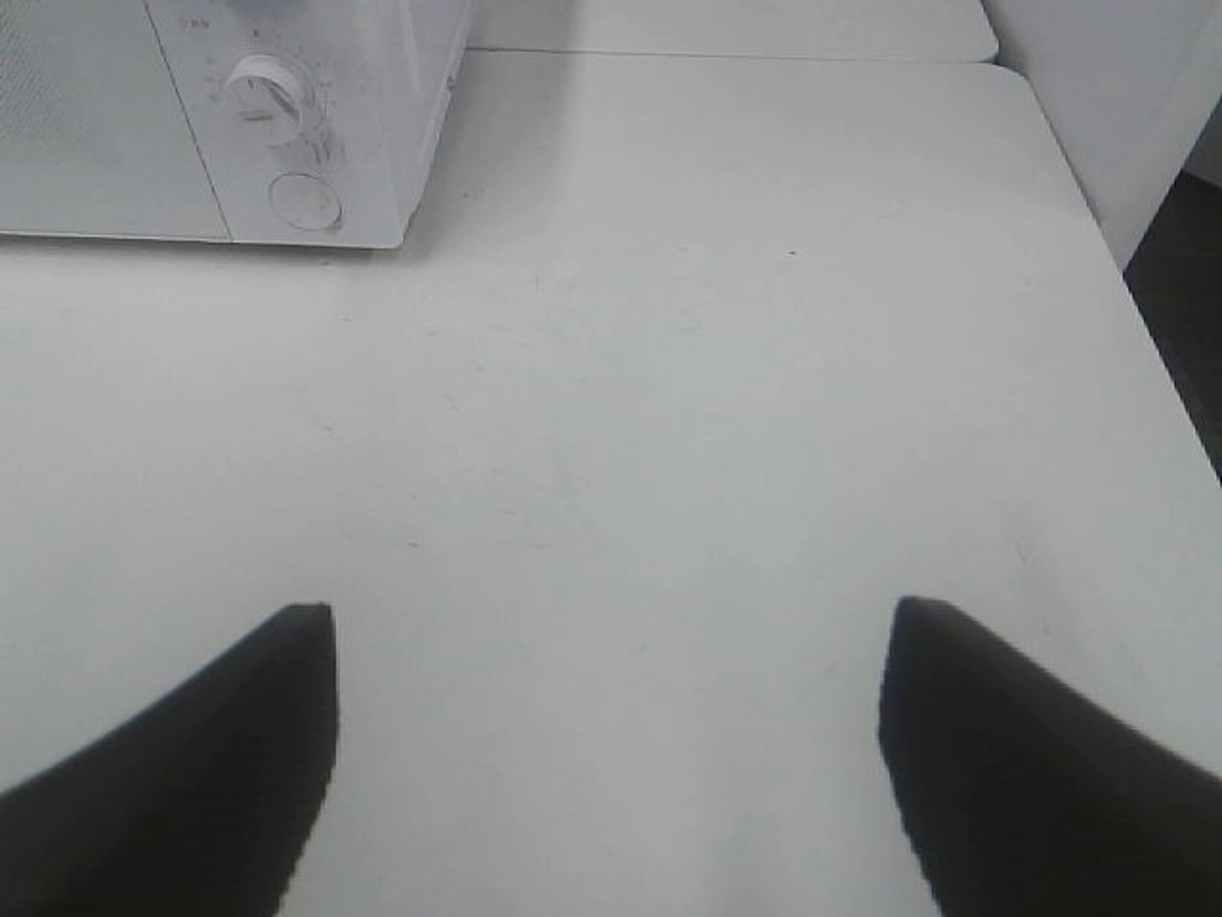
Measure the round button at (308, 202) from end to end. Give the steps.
Real size ≈ 3.6 cm
Edge pixels: (272, 202), (340, 202)
Size in the image = 340 - 272 = 68 px
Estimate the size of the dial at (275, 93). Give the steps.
Real size ≈ 3.7 cm
Edge pixels: (236, 117), (306, 76)
Size in the image = √((306 - 236)² + (117 - 76)²) = 81 px
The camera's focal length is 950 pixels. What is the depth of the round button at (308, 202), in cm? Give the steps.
Depth = focal length · real size / size in the image = 950 · 3.6 / 68 = 50.3 cm
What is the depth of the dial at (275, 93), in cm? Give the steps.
Depth = focal length · real size / size in the image = 950 · 3.7 / 81 = 43.4 cm
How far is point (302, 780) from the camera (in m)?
0.11
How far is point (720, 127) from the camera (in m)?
0.63
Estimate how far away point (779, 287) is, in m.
0.53
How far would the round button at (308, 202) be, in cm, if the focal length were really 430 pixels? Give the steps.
Depth = focal length · real size / size in the image = 430 · 3.6 / 68 = 22.8 cm
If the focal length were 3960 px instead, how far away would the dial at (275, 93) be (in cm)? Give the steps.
Depth = focal length · real size / size in the image = 3960 · 3.7 / 81 = 180.9 cm
